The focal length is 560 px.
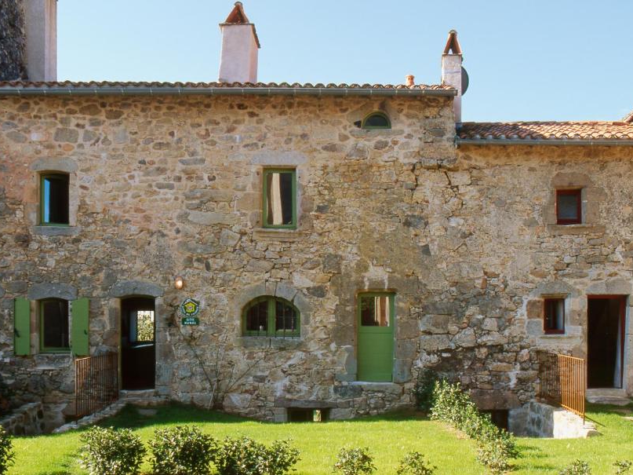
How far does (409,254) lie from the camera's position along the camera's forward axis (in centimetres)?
994

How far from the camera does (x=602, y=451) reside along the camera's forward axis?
6.78 meters

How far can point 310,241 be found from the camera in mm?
9960

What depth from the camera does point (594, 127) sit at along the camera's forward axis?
10556 mm

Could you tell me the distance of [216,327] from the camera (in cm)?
998

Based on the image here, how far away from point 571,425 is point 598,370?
396 centimetres

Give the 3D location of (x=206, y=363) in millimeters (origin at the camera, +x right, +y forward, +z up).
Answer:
(-1918, 9946, -2211)

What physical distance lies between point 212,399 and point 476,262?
5.23 m

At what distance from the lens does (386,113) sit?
32.9 feet

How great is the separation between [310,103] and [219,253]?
10.2 feet

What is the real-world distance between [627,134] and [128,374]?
10.9 meters

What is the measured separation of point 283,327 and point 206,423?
210 cm

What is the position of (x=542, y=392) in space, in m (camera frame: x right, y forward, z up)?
(3.96, 9.70, -2.71)

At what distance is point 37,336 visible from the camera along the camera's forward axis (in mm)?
10181

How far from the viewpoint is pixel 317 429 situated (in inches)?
327

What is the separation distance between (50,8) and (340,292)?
894 cm

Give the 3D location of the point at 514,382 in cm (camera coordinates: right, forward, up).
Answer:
(349, 980, -256)

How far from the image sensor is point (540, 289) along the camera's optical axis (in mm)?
9826
